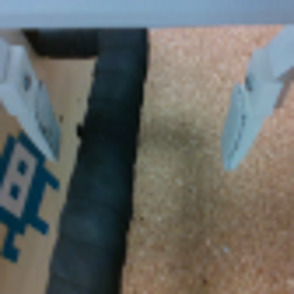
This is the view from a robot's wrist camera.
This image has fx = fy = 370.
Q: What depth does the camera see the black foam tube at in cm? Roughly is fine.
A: 14 centimetres
